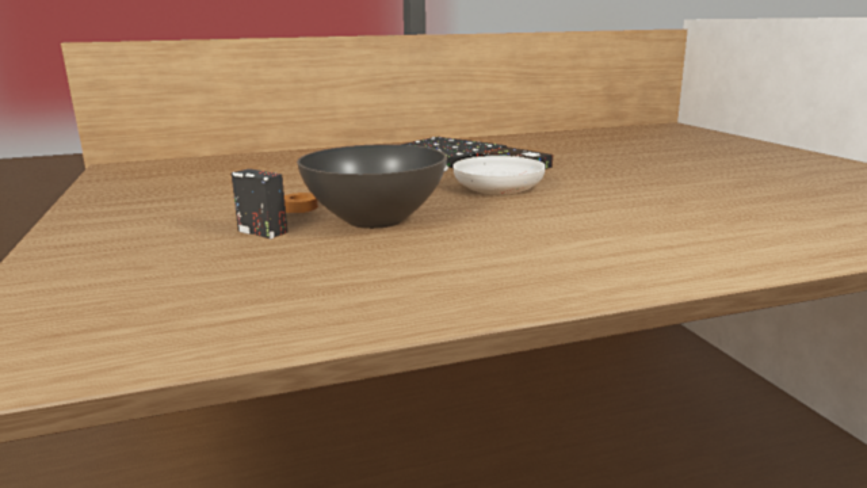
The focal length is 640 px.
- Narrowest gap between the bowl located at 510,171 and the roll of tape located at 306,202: 25.4cm
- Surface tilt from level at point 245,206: 90°
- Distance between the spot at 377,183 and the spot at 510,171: 44.0cm
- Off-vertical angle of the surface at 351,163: 23°
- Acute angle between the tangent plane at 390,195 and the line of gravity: 28°
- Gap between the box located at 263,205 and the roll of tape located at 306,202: 7.8cm
